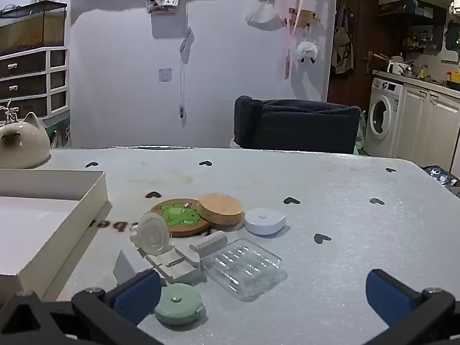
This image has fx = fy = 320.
With the gripper at the image centre, which of its sides is more likely to bump the empty white cardboard box located at [59, 234], right or left?
left

If the arm drove the camera straight at either of the mint green round tape located at [178, 305] or the dark chair located at [296, 126] at the same speed, which would leave less time to stop before impact?
the mint green round tape

If a cloth were dragged sideways across the view toward the right, which would be the final one it met, the dark chair located at [296, 126] or the mint green round tape located at [178, 305]?
the dark chair

Taking image rows numbered from the top, is the row of the wooden lid located at [222, 209] minus the row of the mint green round tape located at [178, 305] negative or positive?
negative

Measuring horizontal pixel position from the image's left edge, is the white puck located at [264, 221] nearer to that edge than the mint green round tape located at [178, 305]?
no

